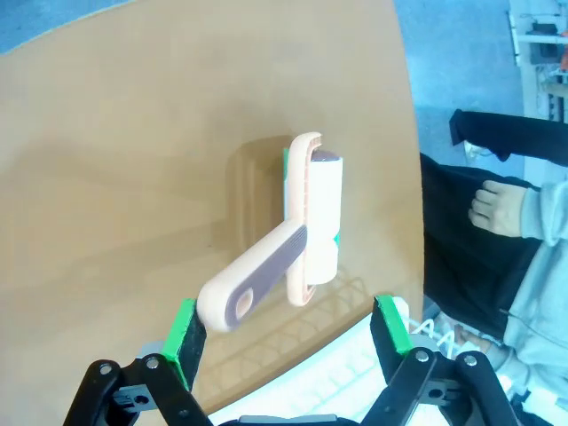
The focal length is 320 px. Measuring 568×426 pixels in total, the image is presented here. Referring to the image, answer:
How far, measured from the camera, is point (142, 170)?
7.98 inches

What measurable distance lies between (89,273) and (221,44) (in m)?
0.19

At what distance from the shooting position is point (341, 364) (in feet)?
1.24

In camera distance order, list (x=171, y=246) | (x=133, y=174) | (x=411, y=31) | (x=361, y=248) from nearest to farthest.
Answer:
(x=133, y=174)
(x=171, y=246)
(x=361, y=248)
(x=411, y=31)

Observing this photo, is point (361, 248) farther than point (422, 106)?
No

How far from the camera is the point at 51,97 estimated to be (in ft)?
0.51

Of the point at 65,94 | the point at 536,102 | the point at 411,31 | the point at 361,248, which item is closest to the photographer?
the point at 65,94

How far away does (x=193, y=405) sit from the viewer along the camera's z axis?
7.7cm

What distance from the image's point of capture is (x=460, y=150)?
1.90 meters

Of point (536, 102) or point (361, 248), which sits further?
point (536, 102)

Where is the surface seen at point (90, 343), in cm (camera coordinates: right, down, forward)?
(-15.4, 10.1, 21.2)

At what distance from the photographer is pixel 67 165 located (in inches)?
6.87

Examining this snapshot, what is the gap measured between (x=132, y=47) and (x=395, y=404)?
230mm

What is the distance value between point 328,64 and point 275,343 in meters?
0.27

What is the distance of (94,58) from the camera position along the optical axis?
0.16m

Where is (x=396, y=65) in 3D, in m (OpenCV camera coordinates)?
(0.115, -0.155, 0.286)

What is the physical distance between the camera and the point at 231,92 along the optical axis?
0.715ft

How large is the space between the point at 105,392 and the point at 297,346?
0.893 ft

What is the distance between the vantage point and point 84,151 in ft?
0.58

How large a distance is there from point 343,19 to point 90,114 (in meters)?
0.22

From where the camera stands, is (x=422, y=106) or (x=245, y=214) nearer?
(x=245, y=214)

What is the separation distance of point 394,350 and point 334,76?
0.23 m

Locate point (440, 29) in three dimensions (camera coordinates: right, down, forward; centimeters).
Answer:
(94.8, -113.3, 153.4)
